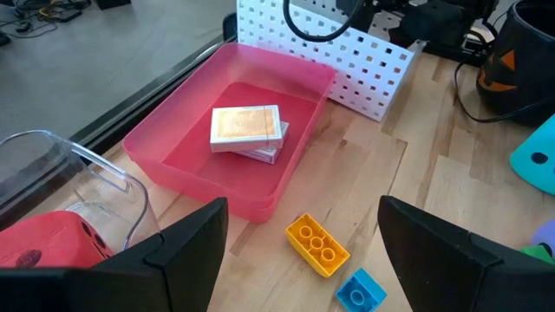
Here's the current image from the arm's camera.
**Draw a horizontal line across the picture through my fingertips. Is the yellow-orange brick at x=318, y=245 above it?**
No

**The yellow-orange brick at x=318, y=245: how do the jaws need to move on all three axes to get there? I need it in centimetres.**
Right: 3 centimeters, down: 13 centimeters, forward: 15 centimeters

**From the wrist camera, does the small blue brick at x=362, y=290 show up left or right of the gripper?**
Right

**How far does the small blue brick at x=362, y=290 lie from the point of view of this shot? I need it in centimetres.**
~25 centimeters

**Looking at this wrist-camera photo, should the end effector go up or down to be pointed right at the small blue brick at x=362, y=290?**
Down

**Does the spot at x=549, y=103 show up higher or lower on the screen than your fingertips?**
Higher

